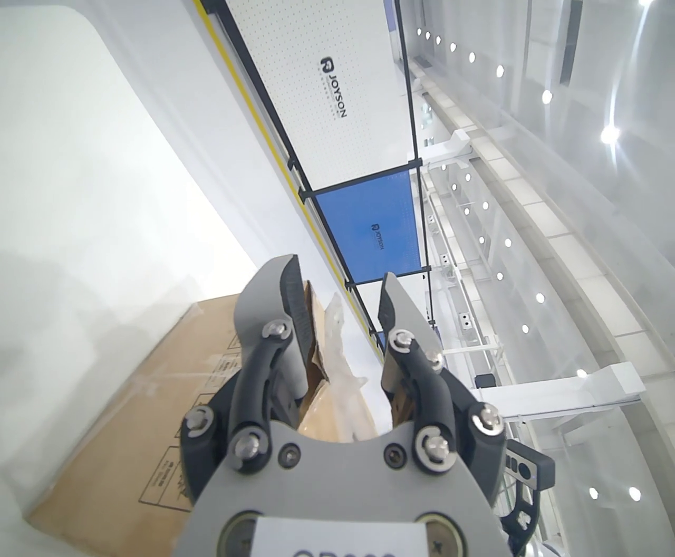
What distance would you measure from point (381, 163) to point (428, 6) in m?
7.44

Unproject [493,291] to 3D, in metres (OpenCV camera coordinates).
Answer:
(4.795, 0.419, 8.000)

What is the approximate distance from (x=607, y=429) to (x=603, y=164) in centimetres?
583.8

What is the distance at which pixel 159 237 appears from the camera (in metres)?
0.29

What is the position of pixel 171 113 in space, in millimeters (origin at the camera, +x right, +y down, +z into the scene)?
(-788, -756, 1093)

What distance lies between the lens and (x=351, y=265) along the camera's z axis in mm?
3344

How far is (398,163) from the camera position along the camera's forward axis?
7.434ft

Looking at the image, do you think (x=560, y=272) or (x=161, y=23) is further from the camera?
(x=560, y=272)

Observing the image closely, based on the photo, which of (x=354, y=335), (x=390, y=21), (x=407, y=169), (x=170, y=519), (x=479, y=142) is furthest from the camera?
(x=479, y=142)

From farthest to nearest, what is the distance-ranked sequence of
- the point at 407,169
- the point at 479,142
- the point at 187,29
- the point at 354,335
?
the point at 479,142 > the point at 354,335 > the point at 407,169 > the point at 187,29

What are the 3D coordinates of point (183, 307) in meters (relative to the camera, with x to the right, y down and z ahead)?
(-0.198, 0.035, 0.305)

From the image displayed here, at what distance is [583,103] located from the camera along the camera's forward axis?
197.16 inches

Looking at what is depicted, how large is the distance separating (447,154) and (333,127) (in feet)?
21.56

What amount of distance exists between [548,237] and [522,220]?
1.03 meters

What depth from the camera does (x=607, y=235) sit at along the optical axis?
18.018 ft

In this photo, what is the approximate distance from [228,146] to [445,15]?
8634 mm

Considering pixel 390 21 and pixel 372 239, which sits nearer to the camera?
pixel 390 21

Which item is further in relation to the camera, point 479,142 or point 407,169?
point 479,142

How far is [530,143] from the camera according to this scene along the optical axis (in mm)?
6851

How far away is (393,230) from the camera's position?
2.87m

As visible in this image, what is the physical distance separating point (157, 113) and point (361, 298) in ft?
10.58

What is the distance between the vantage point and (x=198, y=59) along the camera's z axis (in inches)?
51.77

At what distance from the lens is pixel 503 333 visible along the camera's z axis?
7586mm
